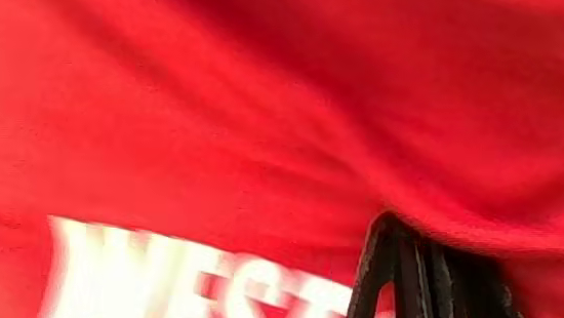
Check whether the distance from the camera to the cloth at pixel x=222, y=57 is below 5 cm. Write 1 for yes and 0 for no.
0
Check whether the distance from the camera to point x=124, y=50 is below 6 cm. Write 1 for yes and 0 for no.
0
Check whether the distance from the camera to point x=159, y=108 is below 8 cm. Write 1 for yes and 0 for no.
0
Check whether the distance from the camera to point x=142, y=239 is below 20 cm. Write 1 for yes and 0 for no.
1
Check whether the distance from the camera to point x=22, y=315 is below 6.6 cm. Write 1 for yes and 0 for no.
0
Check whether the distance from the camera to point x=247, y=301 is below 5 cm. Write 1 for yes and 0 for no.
0
